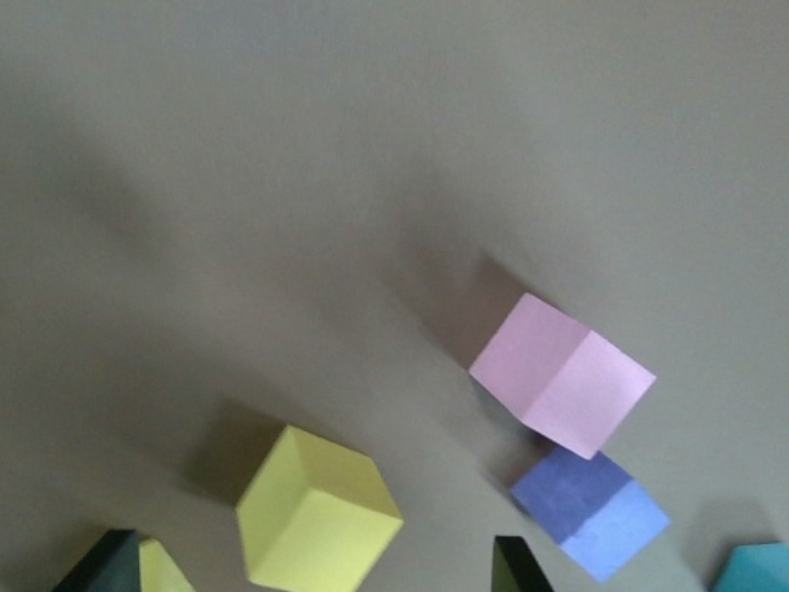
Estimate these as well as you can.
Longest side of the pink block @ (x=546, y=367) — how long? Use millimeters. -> approximately 84 mm
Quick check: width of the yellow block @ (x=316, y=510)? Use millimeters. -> approximately 83 mm
